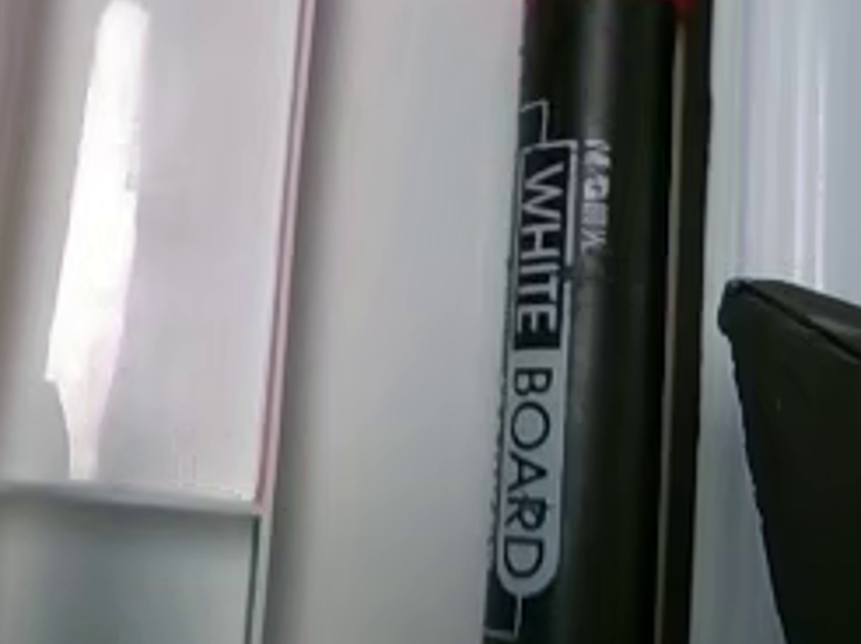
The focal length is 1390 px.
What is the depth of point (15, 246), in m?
0.162
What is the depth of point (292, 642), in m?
0.153
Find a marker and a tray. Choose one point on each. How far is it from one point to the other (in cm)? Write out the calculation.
Marker: at (582, 292), depth ≈ 15.0 cm
Tray: at (152, 120), depth ≈ 16.4 cm
Difference in the image plane ≈ 5.2 cm
Depth difference = 16.4 - 15.0 = 1.4 cm
Straight-line distance = √(difference in the image plane² + depth difference²) = √(5.2² + 1.4²) = 5.4 cm
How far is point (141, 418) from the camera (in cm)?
15.8
